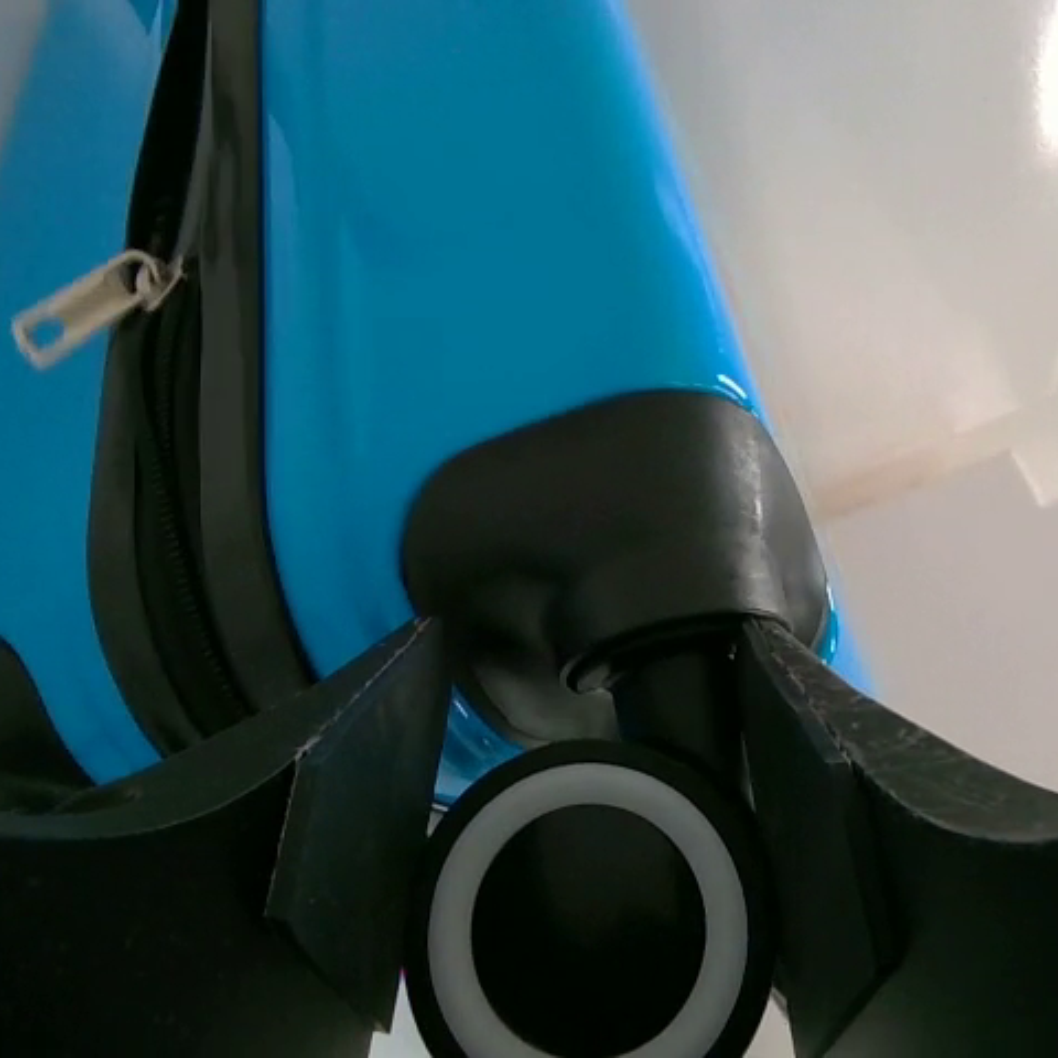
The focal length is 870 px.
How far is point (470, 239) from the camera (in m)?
0.17
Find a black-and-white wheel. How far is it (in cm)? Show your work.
Pixel: (591, 920)
Edge pixels: (417, 899), (768, 899)
Apparent size = 768 - 417 = 351 px
Actual size: about 4.7 cm
Distance = focal length * actual size / apparent size = 870 * 4.7 / 351 = 11.6 cm
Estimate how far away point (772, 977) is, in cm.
11.2
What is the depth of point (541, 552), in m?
0.15
